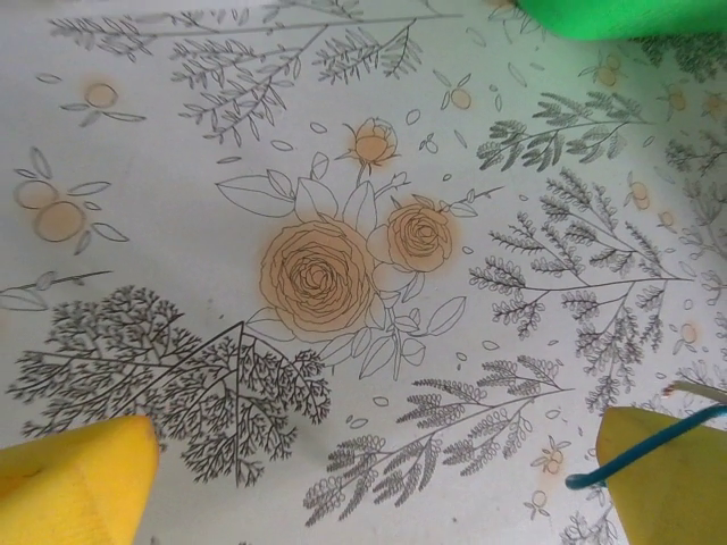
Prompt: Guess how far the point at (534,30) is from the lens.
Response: about 20.6 cm

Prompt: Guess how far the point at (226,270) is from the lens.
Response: about 13.9 cm

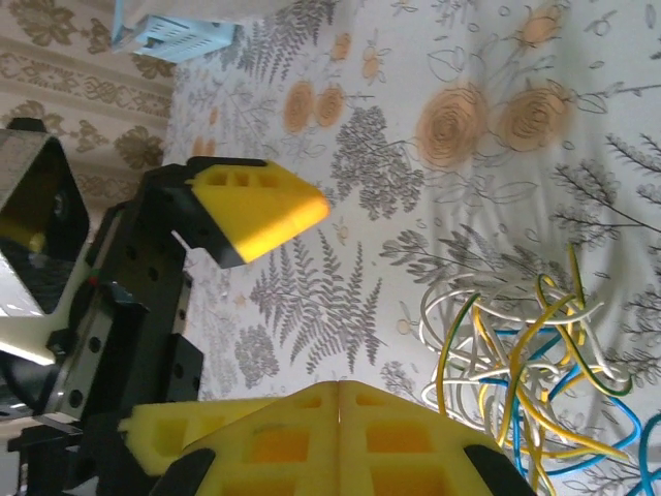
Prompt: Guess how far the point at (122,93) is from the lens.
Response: about 60.3 cm

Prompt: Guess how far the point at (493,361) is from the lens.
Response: about 16.8 cm

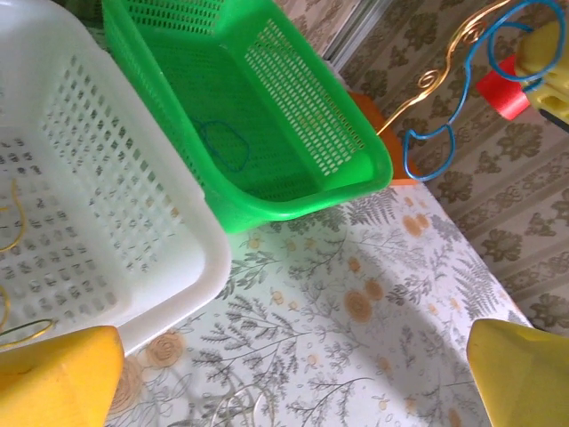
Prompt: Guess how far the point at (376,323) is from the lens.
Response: about 40.1 cm

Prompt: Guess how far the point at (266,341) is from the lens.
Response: about 31.6 cm

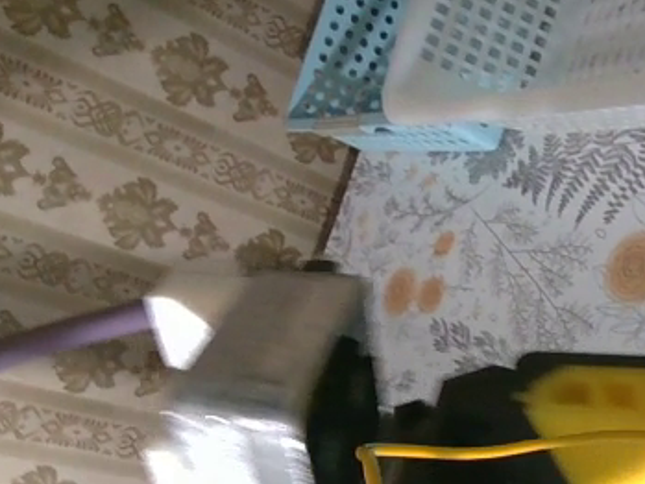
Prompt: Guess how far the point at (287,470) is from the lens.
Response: about 12.1 cm

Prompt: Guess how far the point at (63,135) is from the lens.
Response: about 65.4 cm

